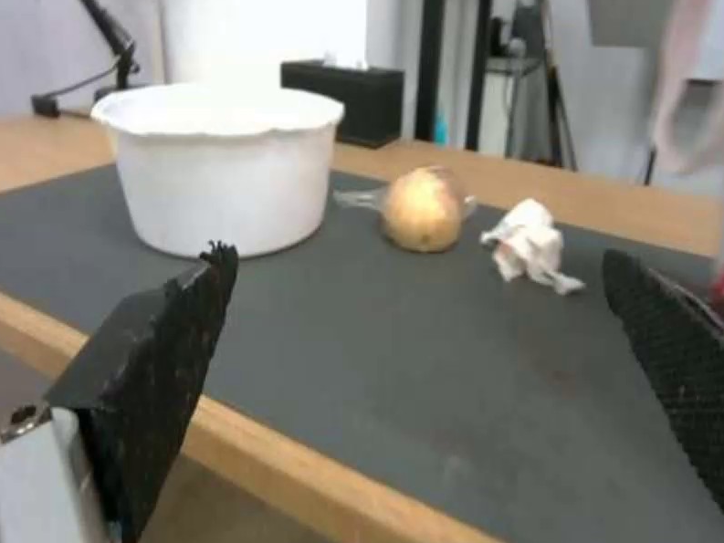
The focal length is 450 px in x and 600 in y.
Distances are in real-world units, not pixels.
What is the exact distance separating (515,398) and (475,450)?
0.170ft

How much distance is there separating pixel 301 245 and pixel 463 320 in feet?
0.566

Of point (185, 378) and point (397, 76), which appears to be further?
point (397, 76)

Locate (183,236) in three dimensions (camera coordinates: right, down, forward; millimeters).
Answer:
(-157, -23, 401)

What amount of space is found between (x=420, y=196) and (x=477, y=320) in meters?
0.120

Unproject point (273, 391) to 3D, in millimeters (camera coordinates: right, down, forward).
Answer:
(-57, 58, 291)

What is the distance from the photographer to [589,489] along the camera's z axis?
0.763 ft

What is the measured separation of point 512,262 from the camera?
0.409 meters

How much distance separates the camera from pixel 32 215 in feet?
1.516

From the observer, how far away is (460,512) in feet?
0.731

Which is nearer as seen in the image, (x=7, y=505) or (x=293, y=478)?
(x=7, y=505)

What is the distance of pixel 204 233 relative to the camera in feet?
1.298

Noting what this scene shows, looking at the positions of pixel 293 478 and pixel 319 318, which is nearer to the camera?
pixel 293 478

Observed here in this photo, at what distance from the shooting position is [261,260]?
414 millimetres

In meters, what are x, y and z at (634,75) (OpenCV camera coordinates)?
(1.566, -0.848, 2.435)

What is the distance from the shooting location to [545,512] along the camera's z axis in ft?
0.726

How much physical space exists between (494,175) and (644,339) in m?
0.629

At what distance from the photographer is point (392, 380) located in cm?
30.1

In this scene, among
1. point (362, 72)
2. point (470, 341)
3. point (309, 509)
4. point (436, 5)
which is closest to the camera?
point (309, 509)

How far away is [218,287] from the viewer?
11.8 centimetres

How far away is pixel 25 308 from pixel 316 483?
259mm

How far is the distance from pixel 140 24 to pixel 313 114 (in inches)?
31.01

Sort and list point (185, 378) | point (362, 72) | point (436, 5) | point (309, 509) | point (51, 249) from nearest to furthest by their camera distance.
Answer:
1. point (185, 378)
2. point (309, 509)
3. point (51, 249)
4. point (362, 72)
5. point (436, 5)
